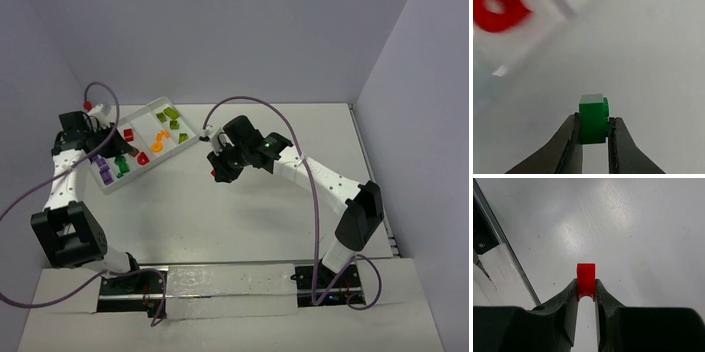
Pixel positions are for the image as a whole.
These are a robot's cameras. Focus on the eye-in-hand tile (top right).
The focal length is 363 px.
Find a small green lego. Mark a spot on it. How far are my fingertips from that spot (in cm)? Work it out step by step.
Where the fingertips would meet: pixel (596, 123), depth ≈ 14.9 cm
Small green lego: pixel (594, 108), depth ≈ 13.8 cm
Forward = object depth - fingertip depth = 13.8 - 14.9 = -1.1 cm
Right of the fingertips ≈ 0.0 cm
Down from the fingertips ≈ -0.7 cm
Total distance = √(forward² + right² + down²) = √((-1.1)² + 0.0² + (-0.7)²) = 1.3 cm
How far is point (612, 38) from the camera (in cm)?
33.9
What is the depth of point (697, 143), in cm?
38.4
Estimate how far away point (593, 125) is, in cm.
13.7
